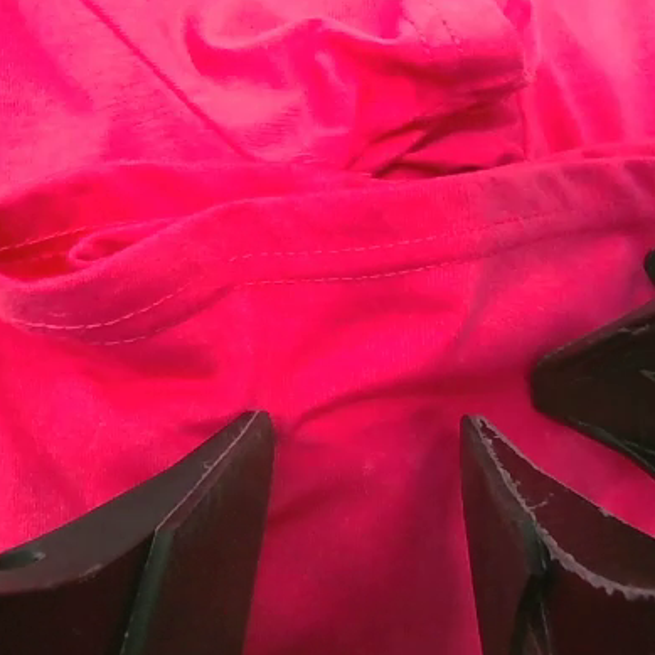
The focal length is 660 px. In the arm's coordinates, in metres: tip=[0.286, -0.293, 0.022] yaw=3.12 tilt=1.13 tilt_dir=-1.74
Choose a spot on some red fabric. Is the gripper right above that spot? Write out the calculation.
Red fabric: pixel (315, 170)
Going straight down, the gripper lands at: (363, 432)
Offset right in the picture ≈ -0.014 m
Offset up in the picture ≈ 0.058 m
Picture right, in the arm's axes = (cos(yaw), sin(yaw)) = (cos(3.12), sin(3.12)) = (-1.000, 0.022)
Picture up, in the arm's axes = (-sin(yaw), cos(yaw)) = (-0.022, -1.000)
Move = offset right * picture right + offset up * picture up = -0.014 * (-1.000, 0.022) + 0.058 * (-0.022, -1.000) = (0.013, -0.058) m
New position = tip + move = (0.286, -0.293) + (0.013, -0.058) = (0.299, -0.351) m
Length of the move = sqrt(0.013^2 + (-0.058)^2) = 0.059 m
Lined up (within 0.02 m)? 0.059 >= 0.02, so no
